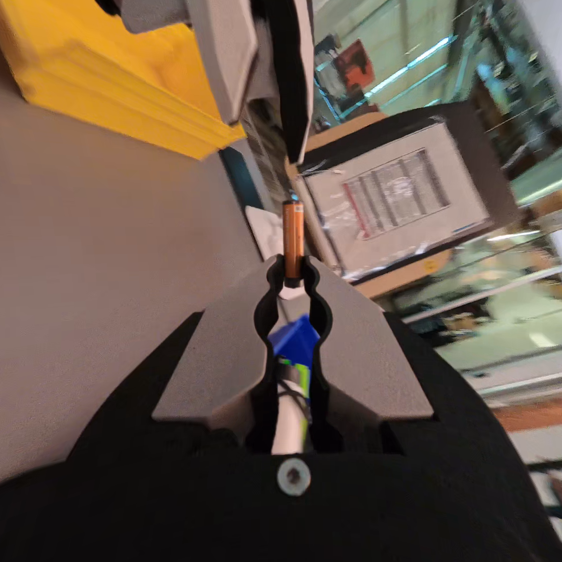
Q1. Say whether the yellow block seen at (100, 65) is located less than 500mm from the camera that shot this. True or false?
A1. True.

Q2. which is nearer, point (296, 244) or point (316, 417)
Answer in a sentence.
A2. Point (296, 244) is nearer.

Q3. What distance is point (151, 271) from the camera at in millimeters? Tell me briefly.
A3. Around 353mm.

